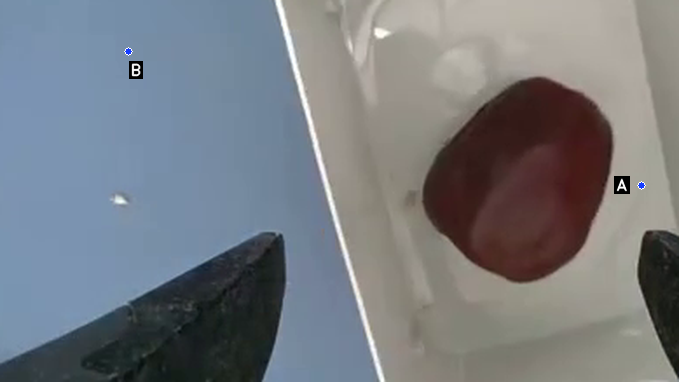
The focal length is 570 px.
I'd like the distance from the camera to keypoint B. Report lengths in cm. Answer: 25.1
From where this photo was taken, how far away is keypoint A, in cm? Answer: 23.3
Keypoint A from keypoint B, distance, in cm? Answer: 22.9
